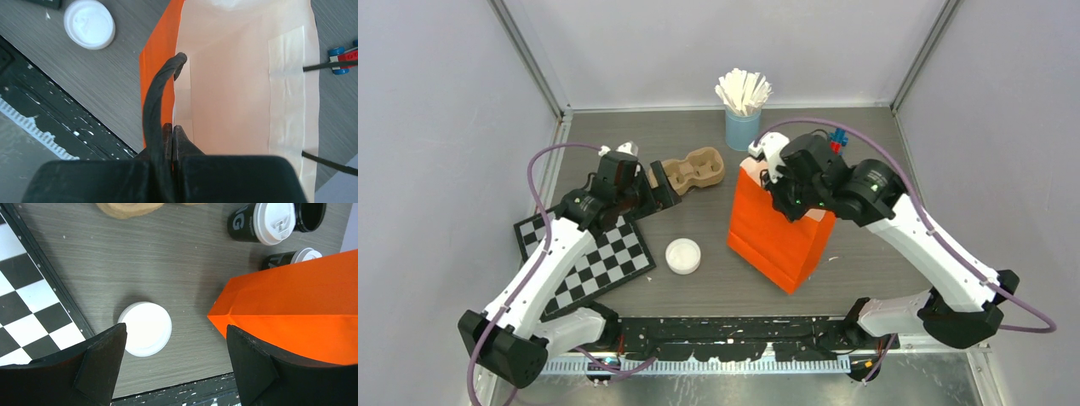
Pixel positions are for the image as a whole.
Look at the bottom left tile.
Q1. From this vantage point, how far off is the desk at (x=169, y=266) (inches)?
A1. 13.6 in

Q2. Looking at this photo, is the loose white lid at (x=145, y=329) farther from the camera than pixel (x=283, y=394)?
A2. yes

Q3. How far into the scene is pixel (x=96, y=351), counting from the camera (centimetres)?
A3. 9.5 cm

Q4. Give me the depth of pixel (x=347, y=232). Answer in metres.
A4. 0.614 m

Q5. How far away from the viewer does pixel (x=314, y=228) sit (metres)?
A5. 0.361 m

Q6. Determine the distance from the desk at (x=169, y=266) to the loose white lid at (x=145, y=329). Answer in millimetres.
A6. 125 mm

